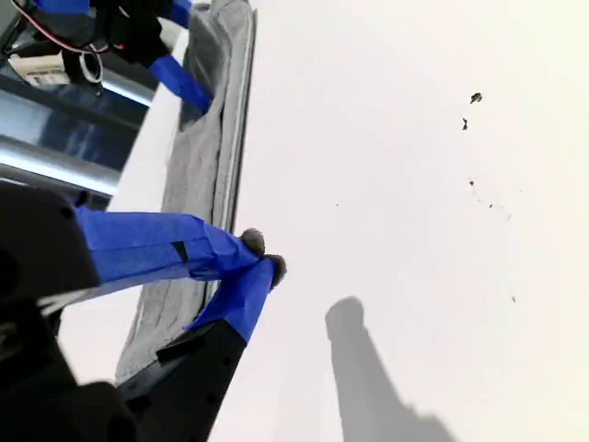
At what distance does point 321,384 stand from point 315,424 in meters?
0.014

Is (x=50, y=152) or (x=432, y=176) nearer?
(x=432, y=176)

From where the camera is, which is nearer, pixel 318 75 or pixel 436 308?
pixel 436 308

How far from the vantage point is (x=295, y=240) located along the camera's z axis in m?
0.202

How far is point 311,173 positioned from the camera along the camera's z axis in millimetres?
210

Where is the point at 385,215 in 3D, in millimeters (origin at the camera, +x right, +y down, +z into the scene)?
(33, -2, 157)

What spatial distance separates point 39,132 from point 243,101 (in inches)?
113.21

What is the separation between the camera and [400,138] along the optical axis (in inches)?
6.39

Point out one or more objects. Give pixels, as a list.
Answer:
- towel (199, 175)

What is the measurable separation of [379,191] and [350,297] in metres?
0.043

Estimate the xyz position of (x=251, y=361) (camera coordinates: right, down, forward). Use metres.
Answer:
(-0.022, 0.068, 0.201)

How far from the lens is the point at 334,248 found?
0.176 meters

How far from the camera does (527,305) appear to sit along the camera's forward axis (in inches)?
4.19

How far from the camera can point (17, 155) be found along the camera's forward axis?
8.011 ft

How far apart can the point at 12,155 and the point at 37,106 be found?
1.498 feet

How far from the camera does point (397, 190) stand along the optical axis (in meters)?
0.156

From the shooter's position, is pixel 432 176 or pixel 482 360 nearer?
pixel 482 360

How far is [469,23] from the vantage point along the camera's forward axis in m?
0.150
